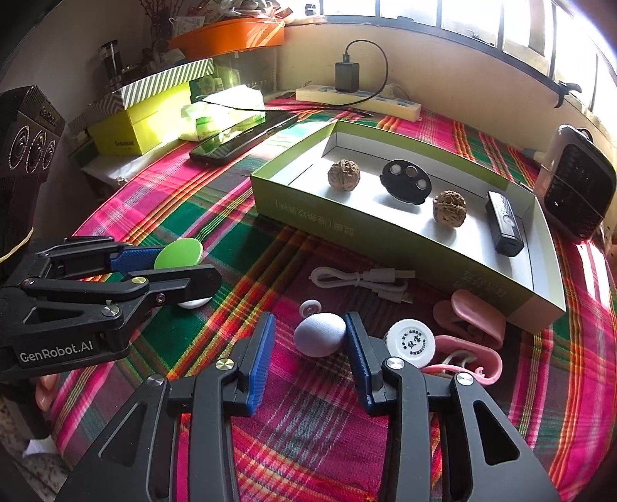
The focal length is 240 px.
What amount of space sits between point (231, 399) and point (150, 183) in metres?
0.284

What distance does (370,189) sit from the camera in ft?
0.657

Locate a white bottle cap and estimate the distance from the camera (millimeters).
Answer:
(411, 344), 100 millimeters

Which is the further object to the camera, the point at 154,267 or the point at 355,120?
the point at 355,120

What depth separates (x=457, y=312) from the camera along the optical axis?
0.102m

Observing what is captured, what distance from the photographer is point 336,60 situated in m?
0.417

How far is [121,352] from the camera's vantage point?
62mm

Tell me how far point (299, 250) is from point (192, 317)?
0.083m

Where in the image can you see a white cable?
[363, 280]

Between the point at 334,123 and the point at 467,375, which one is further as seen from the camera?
the point at 334,123

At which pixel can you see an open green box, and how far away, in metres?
[386, 239], 0.132 metres

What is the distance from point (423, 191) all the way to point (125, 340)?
22.1 centimetres

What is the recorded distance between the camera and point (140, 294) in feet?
0.267

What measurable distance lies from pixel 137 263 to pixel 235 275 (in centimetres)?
6.6

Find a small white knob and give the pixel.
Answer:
(311,308)

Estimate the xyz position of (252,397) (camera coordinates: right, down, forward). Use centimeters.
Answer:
(-1.8, 4.5, 6.6)

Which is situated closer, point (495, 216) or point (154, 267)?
point (154, 267)

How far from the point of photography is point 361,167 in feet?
0.738

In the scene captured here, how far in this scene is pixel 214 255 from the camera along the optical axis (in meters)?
0.163

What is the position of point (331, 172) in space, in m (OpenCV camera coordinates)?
(0.021, -0.072, 0.189)

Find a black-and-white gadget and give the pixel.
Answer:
(579, 185)

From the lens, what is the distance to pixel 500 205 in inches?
6.18
